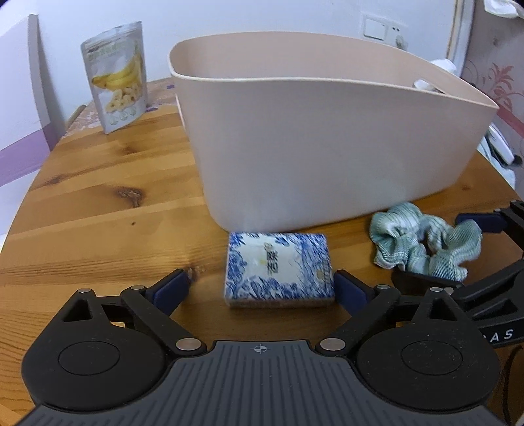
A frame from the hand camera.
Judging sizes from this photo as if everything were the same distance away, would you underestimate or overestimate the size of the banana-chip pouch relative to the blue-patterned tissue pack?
underestimate
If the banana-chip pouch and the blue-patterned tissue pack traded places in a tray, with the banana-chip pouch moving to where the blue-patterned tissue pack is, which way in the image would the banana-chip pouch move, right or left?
right
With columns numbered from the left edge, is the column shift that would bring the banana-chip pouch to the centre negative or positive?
positive
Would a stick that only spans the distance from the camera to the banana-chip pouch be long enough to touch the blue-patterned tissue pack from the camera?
yes
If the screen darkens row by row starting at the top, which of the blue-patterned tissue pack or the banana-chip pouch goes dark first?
the banana-chip pouch
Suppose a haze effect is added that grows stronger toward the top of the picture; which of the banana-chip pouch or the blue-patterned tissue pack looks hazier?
the banana-chip pouch
